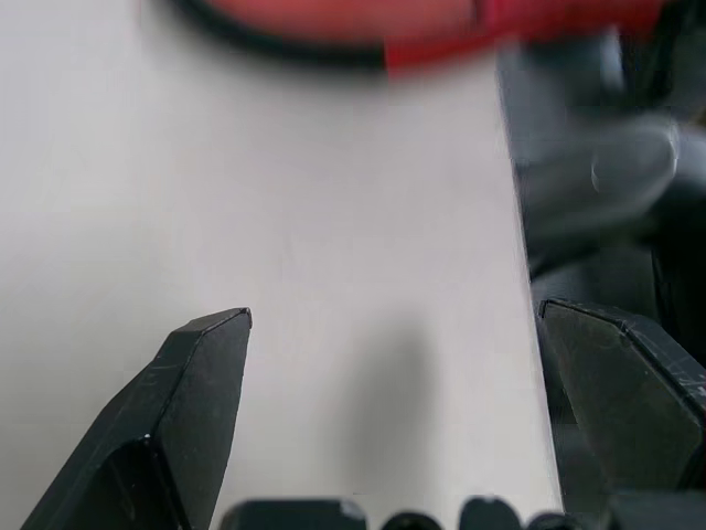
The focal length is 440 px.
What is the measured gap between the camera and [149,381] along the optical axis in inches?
2.62

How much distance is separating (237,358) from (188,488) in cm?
3.2

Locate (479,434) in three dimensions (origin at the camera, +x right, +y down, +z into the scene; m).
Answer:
(0.038, 0.050, 0.131)

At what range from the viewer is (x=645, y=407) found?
0.221ft

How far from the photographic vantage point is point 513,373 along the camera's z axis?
5.52 inches

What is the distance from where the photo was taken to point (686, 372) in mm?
64

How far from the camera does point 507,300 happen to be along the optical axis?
0.15m

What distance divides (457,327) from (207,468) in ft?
0.31

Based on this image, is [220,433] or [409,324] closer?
[220,433]

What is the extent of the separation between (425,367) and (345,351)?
0.03 meters

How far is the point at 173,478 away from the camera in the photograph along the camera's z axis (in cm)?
6.2

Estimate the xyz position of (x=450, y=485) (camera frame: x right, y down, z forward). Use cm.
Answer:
(2.8, 6.2, 12.4)

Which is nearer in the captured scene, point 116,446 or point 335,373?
point 116,446

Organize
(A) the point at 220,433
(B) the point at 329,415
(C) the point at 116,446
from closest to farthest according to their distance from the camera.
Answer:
(C) the point at 116,446 → (A) the point at 220,433 → (B) the point at 329,415

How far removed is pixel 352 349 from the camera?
0.449ft

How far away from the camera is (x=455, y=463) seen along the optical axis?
12.7 centimetres

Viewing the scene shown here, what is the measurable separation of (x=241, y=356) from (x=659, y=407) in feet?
0.26

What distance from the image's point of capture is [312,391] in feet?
0.42

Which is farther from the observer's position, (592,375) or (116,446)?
(592,375)

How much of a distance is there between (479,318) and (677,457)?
87mm

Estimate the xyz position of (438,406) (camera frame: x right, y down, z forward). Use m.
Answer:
(0.026, 0.042, 0.133)

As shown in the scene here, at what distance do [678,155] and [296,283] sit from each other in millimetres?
328

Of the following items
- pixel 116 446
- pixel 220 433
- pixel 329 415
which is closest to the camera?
pixel 116 446
